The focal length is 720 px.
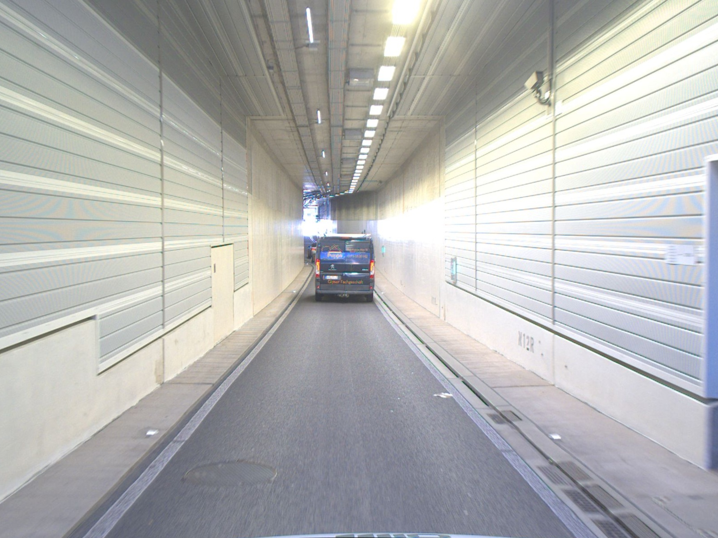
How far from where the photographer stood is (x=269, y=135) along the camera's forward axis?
68.3 feet

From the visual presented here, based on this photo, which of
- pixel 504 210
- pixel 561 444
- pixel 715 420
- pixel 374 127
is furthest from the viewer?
pixel 374 127

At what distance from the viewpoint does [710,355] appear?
212 inches

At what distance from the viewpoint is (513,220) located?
1115 cm

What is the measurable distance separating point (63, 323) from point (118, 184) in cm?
186

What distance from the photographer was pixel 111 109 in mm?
6686

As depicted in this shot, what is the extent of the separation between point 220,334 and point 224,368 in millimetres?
2873

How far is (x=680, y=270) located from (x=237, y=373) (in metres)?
6.31

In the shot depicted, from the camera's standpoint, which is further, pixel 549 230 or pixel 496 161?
pixel 496 161

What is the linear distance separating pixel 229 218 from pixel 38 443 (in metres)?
9.55

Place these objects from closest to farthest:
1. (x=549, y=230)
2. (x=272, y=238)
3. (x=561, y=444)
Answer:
(x=561, y=444)
(x=549, y=230)
(x=272, y=238)

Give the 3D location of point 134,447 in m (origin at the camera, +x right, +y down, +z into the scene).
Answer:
(-1.84, 1.39, 5.93)

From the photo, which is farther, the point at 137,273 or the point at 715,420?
the point at 137,273

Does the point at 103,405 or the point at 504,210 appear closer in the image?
the point at 103,405

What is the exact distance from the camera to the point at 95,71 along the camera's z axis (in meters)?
6.26

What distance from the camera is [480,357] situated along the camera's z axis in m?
11.8

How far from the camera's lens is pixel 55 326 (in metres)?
5.36

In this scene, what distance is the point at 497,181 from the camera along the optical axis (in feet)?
39.9

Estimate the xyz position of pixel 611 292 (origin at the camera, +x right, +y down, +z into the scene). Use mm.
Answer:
(2526, 221, 7274)

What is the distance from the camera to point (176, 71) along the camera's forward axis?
9.54 metres

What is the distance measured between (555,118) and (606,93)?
5.73 feet

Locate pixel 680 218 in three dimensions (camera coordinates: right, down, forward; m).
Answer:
(2.59, -0.39, 5.85)

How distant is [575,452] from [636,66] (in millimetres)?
3379
